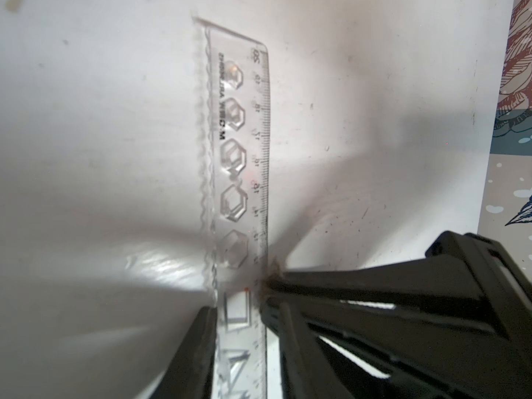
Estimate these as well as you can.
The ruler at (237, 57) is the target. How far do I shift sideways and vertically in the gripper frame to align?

left by 4mm, up by 83mm

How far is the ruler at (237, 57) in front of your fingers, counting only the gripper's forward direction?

about 33mm

